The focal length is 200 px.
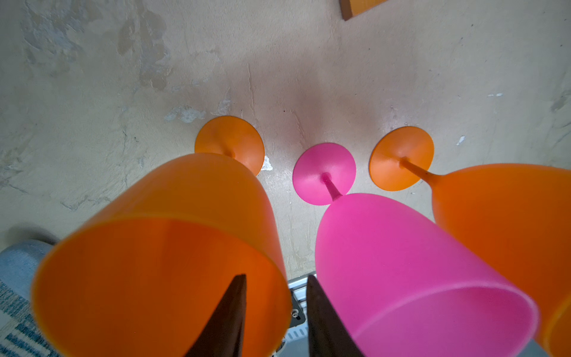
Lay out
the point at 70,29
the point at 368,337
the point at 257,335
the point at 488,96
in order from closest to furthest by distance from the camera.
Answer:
the point at 257,335
the point at 368,337
the point at 70,29
the point at 488,96

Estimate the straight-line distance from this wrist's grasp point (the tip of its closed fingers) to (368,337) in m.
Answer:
0.065

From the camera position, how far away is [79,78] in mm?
184

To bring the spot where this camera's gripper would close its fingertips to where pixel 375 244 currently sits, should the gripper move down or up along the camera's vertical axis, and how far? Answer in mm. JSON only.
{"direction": "up", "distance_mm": 19}

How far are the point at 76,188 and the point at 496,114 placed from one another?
0.475 meters

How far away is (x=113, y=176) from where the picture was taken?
0.223 metres

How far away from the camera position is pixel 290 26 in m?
0.177

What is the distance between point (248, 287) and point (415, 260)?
8.4 centimetres

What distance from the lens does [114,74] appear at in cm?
18.5

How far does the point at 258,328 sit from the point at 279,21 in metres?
0.208

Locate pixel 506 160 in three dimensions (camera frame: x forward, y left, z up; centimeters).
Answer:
(24.3, -28.3, 1.4)

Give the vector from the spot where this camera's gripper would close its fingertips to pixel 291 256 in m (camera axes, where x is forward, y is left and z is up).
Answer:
(0.189, -0.026, -0.060)

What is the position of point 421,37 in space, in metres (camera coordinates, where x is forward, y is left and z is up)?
(0.187, -0.138, 0.118)

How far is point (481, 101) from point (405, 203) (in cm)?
12.8

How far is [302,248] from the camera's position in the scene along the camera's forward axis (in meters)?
0.278

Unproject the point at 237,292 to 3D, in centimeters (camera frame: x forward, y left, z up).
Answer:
(7.8, 1.4, -4.4)

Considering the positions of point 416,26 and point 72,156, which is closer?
point 416,26

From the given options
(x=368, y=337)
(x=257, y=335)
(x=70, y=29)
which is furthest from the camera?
(x=70, y=29)

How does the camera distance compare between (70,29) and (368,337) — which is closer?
(368,337)

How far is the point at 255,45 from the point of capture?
0.595 feet

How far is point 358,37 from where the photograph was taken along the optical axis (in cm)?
18.4

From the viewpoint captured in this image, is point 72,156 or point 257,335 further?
point 72,156

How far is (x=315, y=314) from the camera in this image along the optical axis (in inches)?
3.19

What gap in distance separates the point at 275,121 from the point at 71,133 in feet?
0.678

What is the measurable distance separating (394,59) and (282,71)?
0.110m

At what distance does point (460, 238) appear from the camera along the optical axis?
0.403 ft

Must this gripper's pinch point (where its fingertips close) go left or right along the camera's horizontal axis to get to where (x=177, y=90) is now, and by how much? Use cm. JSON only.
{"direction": "left", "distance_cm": 9.1}
